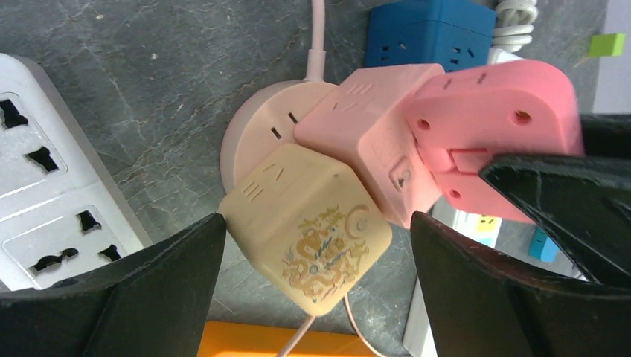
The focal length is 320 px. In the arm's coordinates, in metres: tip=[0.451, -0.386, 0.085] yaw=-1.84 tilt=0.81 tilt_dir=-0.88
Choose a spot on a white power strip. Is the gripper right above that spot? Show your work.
White power strip: at (71, 228)
Where the gripper would land: (316, 219)
Error right in the image ≈ -0.097 m
Error up in the image ≈ 0.001 m
Image right, in the arm's axes = (cos(yaw), sin(yaw)) = (cos(-1.84), sin(-1.84)) = (-0.266, -0.964)
Image up, in the arm's axes = (-sin(yaw), cos(yaw)) = (0.964, -0.266)
Move = error right × image right + error up × image up = -0.097 × (-0.266, -0.964) + 0.001 × (0.964, -0.266) = (0.027, 0.093) m
Target = tip + move = (0.451, -0.386) + (0.027, 0.093) = (0.478, -0.293) m
Distance to move = √(0.027² + 0.093²) = 0.097 m
Lined up (within 0.02 m)? 0.097 ≥ 0.02, so no
